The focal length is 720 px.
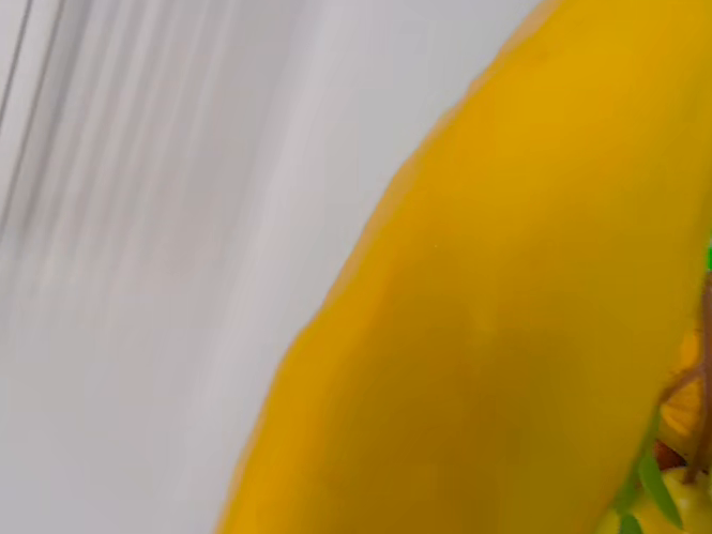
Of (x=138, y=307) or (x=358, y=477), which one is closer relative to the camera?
(x=358, y=477)

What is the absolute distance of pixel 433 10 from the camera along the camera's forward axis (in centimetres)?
33.4

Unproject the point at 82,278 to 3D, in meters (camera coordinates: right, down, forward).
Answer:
(-0.116, 0.005, 0.298)

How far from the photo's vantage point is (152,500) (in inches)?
13.08

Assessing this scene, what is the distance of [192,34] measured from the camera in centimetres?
29.5

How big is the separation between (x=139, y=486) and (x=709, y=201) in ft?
1.00

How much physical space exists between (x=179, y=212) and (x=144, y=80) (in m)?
0.05

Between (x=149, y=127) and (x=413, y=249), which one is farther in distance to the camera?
(x=149, y=127)

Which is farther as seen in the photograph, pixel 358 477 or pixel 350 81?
pixel 350 81

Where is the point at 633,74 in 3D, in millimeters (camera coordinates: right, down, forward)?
(26, -17, 73)

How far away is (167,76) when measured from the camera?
0.29 metres

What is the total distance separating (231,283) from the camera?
32.4 cm

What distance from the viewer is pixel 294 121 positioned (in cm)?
32.0

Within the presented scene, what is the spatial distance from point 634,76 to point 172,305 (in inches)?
10.56

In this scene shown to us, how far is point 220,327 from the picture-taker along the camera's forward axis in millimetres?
327

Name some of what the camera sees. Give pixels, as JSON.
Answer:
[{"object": "held bananas", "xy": [433, 457]}]

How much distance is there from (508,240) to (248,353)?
28.0 centimetres

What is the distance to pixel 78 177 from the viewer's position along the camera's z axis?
289 millimetres
